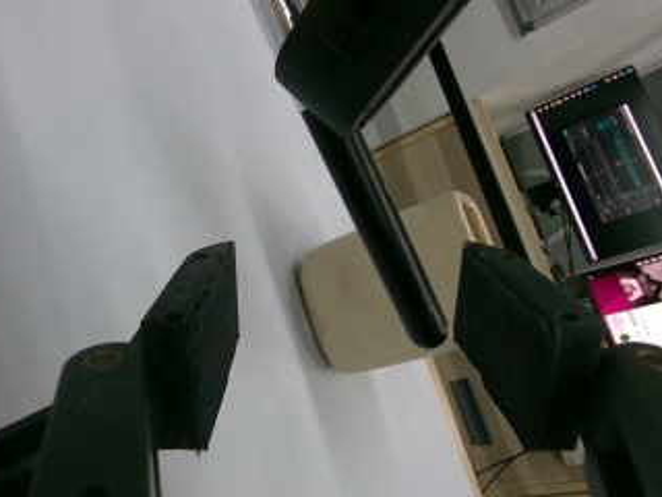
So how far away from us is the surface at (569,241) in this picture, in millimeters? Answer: Estimated at 1738 millimeters.
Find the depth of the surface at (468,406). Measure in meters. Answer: About 1.45 meters from the camera.
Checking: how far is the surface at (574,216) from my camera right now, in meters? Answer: 1.67 meters.
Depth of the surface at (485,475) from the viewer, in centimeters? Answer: It's roughly 142 centimeters from the lens.
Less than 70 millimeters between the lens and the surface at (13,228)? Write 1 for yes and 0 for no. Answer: 0
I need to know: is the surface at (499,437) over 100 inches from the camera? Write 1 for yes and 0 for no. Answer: 0
